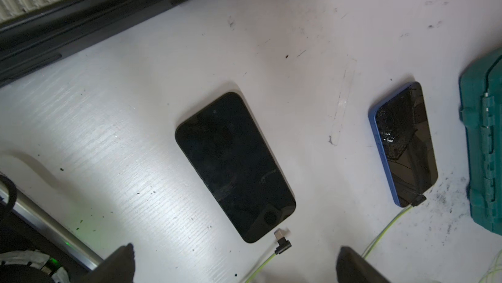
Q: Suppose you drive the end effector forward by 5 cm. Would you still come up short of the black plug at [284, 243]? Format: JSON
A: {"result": true}
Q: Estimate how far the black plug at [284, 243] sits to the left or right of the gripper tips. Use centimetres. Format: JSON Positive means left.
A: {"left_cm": -5.6}
